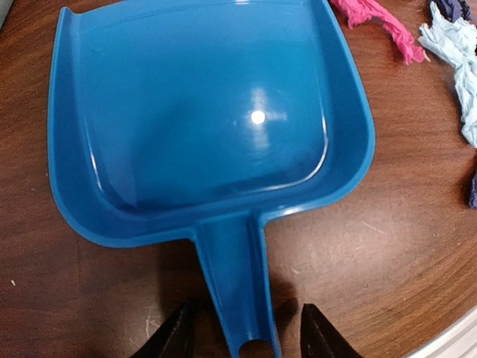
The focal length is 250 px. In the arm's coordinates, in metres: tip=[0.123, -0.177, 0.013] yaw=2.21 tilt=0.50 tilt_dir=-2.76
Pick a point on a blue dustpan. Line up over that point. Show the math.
Blue dustpan: at (212, 119)
Going straight down, the gripper lands at: (247, 316)
Error right in the picture ≈ -0.014 m
Error up in the picture ≈ 0.078 m
Picture right, in the arm's axes = (cos(yaw), sin(yaw)) = (cos(2.21), sin(2.21)) = (-0.597, 0.803)
Picture up, in the arm's axes = (-sin(yaw), cos(yaw)) = (-0.803, -0.597)
Move = error right * picture right + error up * picture up = -0.014 * (-0.597, 0.803) + 0.078 * (-0.803, -0.597) = (-0.054, -0.058) m
New position = tip + move = (0.123, -0.177) + (-0.054, -0.058) = (0.069, -0.235) m
Length of the move = sqrt((-0.054)^2 + (-0.058)^2) = 0.079 m
Lined up to begin with (within 0.02 m)? 0.079 >= 0.02, so no
